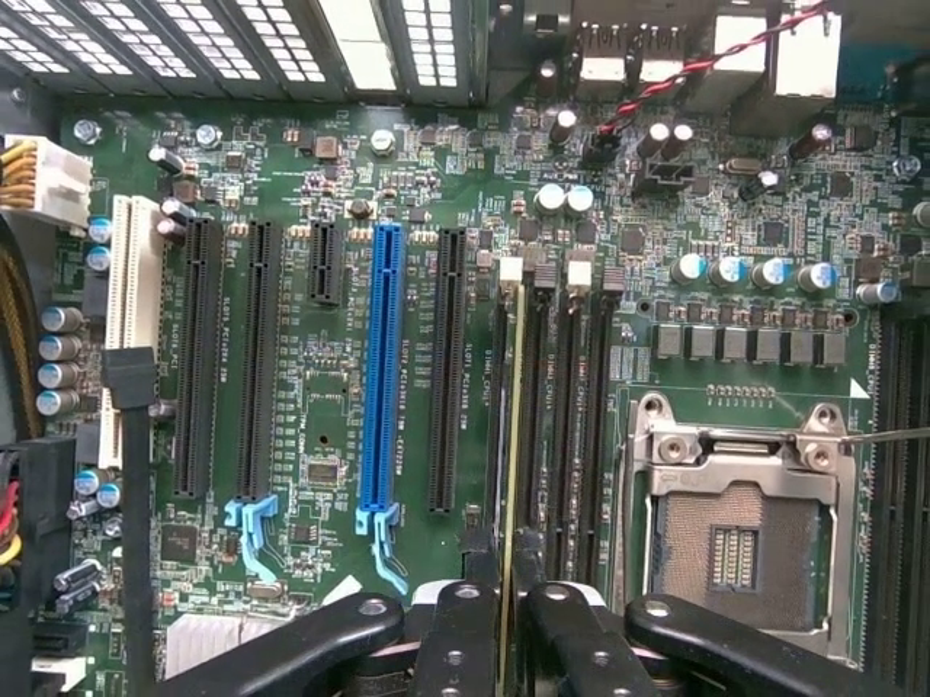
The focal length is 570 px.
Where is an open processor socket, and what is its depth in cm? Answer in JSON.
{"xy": [733, 536], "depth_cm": 18.3}
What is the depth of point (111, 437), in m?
0.18
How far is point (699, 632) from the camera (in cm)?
9.1
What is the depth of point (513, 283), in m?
0.17
